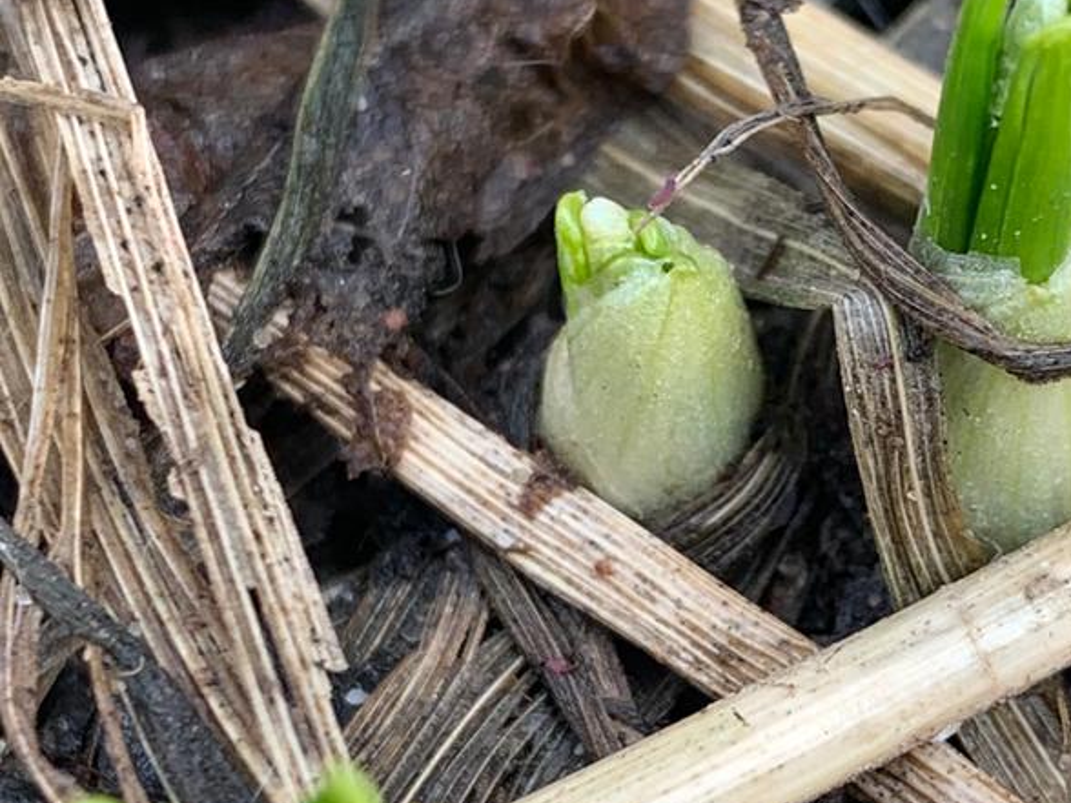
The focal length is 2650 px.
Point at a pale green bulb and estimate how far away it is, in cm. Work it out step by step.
Pixel: (647, 357)
Opposite edges: (622, 208), (669, 510)
Apparent size = √((669 - 622)² + (510 - 208)²) = 306 px
Physical size ≈ 2.2 cm
Depth = focal length × physical size / apparent size = 2650 × 2.2 / 306 = 19.1 cm
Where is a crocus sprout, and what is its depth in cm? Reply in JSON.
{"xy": [1033, 241], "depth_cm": 18.4}
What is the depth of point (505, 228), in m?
0.207
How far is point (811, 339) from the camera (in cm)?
20.7
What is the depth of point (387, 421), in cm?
19.6
